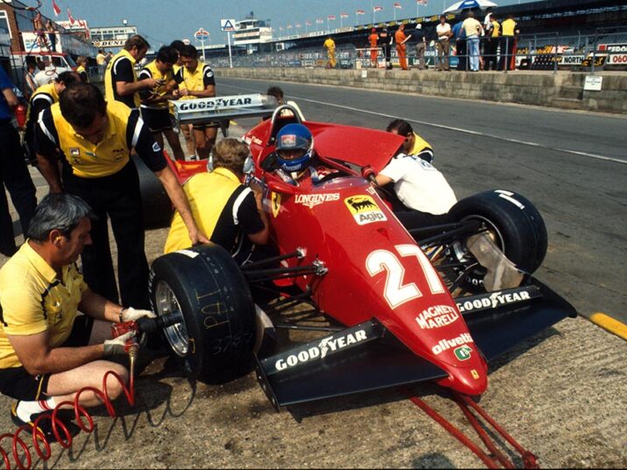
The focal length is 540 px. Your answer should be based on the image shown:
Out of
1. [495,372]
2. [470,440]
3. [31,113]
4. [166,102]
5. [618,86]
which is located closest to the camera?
[470,440]

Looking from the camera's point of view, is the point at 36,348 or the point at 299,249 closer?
the point at 36,348

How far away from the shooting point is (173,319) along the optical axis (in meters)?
3.06

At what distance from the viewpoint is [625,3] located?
3414cm

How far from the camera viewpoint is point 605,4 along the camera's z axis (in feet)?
116

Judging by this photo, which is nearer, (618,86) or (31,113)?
(31,113)

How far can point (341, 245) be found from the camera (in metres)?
3.33

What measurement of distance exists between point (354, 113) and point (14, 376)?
1453 centimetres

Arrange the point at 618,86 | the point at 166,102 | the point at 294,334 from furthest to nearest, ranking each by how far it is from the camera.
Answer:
the point at 618,86, the point at 166,102, the point at 294,334

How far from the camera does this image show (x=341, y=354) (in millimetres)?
2955

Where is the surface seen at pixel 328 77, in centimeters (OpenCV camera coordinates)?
(87, -941, 3218)

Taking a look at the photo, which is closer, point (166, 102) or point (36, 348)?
point (36, 348)

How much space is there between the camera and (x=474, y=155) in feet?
31.6

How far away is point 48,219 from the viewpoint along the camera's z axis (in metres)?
2.71

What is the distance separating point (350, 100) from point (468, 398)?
18968 mm

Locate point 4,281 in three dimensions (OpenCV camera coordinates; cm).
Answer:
(-153, 23, 269)

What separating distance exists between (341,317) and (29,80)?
1036 centimetres

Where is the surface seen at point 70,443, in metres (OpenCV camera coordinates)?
(-1.24, 1.06, 2.75)

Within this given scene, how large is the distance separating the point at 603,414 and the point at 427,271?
1.18m

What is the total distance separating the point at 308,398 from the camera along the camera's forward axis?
103 inches

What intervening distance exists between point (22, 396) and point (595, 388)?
313 cm

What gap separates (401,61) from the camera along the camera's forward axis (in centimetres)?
2643

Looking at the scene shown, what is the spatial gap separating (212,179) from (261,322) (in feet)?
4.20
